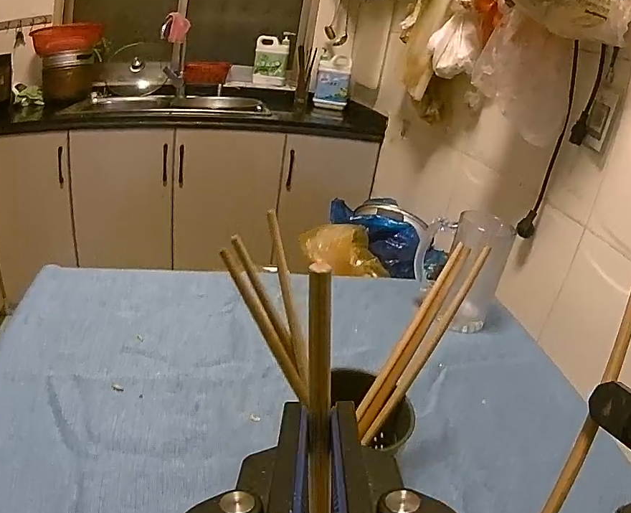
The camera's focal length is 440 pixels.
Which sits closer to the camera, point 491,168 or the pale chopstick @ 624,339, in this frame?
The pale chopstick @ 624,339
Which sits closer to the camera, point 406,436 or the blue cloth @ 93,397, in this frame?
Point 406,436
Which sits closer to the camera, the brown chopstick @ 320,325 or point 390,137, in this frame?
The brown chopstick @ 320,325
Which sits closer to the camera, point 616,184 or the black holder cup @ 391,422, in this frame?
The black holder cup @ 391,422
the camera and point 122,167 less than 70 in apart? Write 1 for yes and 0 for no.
1
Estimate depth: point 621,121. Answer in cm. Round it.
Approx. 55 cm
